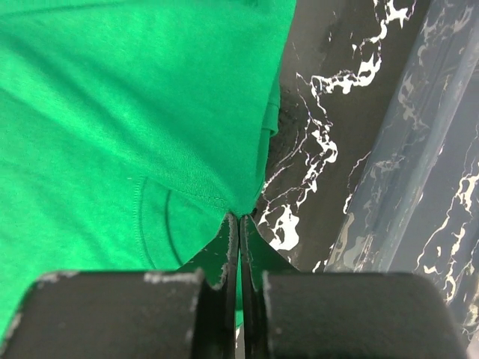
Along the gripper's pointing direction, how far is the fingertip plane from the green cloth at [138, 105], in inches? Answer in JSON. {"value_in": 3.3}
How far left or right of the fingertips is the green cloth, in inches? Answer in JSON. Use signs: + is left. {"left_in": 2.6}
